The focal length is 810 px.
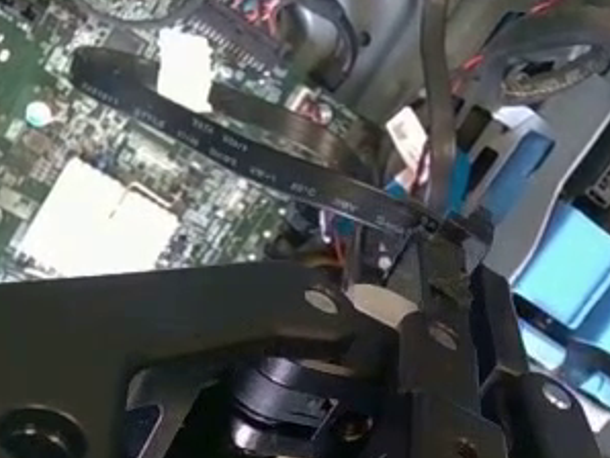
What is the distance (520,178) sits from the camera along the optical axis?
0.230m

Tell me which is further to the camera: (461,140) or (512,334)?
(461,140)

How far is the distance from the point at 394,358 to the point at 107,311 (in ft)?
0.131

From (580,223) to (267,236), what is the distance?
156mm

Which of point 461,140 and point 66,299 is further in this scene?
point 461,140

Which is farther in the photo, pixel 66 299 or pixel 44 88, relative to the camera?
pixel 44 88

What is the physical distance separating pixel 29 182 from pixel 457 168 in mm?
157

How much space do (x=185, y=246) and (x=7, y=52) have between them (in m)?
0.090

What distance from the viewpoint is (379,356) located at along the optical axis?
0.113 m

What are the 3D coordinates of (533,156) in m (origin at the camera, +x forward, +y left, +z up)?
(0.231, -0.066, 0.021)

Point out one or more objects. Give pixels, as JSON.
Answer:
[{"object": "thin black wire", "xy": [437, 43]}]

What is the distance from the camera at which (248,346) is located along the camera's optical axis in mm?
99

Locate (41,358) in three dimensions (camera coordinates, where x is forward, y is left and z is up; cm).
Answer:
(8.1, 2.5, -1.3)

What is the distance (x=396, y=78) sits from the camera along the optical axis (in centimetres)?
33.5

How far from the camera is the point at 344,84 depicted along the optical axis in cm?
32.7

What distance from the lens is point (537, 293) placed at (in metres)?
0.204

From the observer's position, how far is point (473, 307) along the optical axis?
0.145 metres

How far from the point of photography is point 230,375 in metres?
0.103
